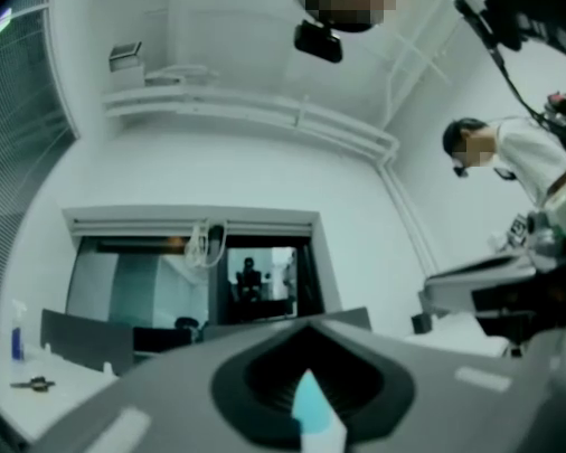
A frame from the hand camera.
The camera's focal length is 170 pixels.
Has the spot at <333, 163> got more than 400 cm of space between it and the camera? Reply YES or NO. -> NO
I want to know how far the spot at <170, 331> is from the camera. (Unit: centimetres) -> Approximately 102.0 cm
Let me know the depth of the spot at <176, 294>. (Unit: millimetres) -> Approximately 1158 mm
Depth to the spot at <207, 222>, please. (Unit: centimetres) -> Approximately 121.1 cm
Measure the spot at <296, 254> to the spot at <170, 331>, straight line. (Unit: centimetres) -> Approximately 123.3 cm
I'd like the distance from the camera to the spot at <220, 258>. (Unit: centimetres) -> Approximately 120.3 cm
